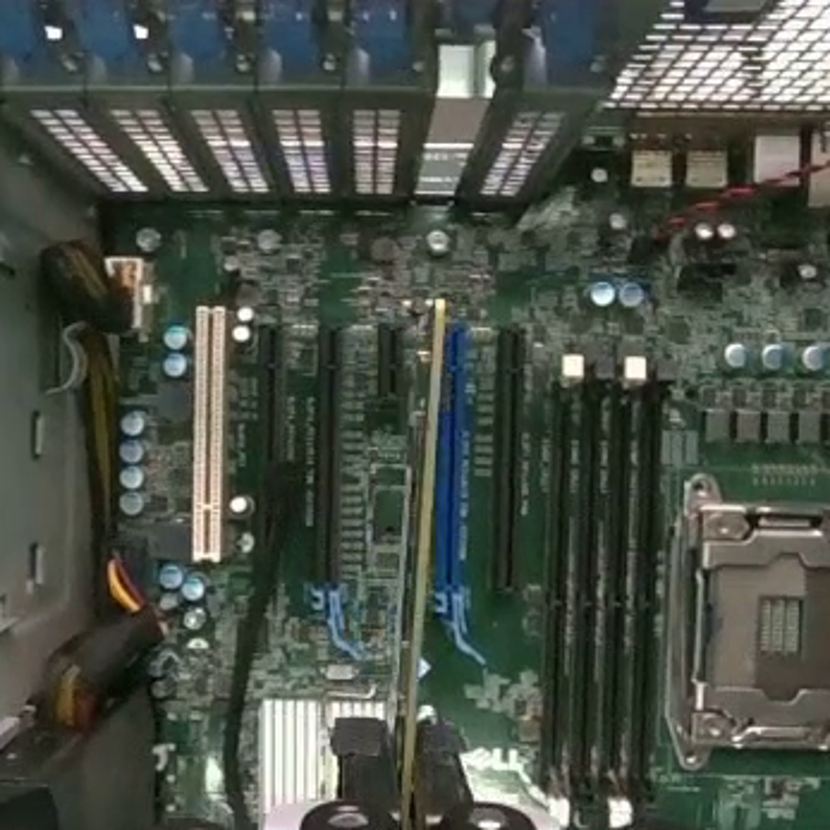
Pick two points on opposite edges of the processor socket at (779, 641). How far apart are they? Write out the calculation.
Real size ≈ 8.4 cm
Edge pixels: (778, 746), (782, 504)
Size in pixels = √((782 − 778)² + (746 − 504)²) = 242 px
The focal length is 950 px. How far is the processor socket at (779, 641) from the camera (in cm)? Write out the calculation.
Depth = focal length × real size / size in pixels = 950 × 8.4 / 242 = 33.0 cm
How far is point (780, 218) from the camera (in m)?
0.322
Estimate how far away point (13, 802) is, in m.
0.213
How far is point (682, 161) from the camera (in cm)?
31.4
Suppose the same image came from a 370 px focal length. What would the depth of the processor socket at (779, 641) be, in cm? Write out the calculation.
Depth = focal length × real size / size in pixels = 370 × 8.4 / 242 = 12.8 cm
